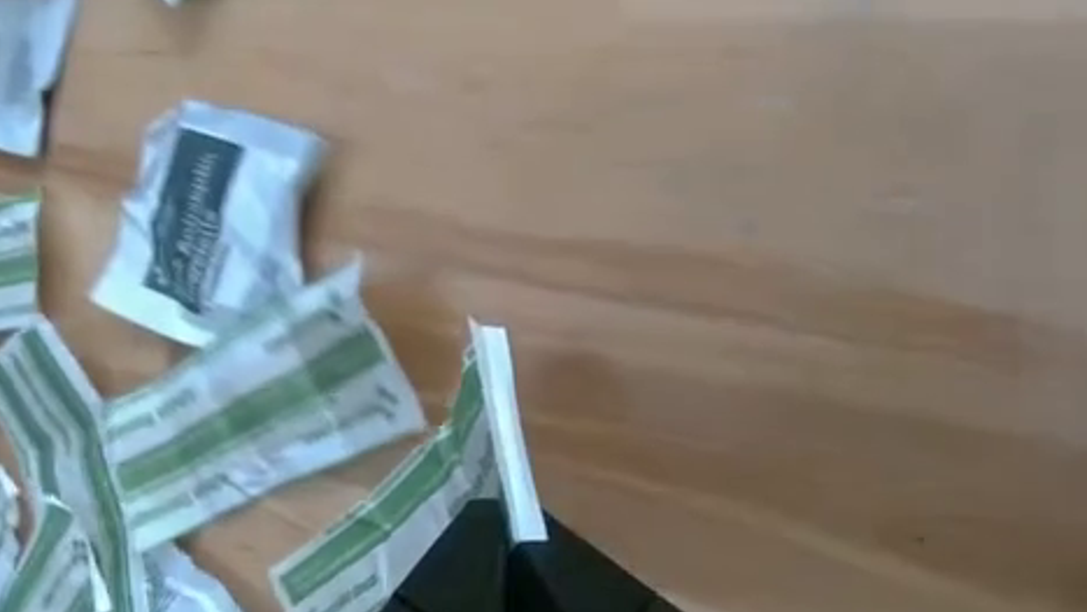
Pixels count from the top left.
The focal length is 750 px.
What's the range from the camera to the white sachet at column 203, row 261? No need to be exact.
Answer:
16 cm
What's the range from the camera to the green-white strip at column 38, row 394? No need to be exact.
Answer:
19 cm
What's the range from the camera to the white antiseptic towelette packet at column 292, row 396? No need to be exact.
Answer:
15 cm
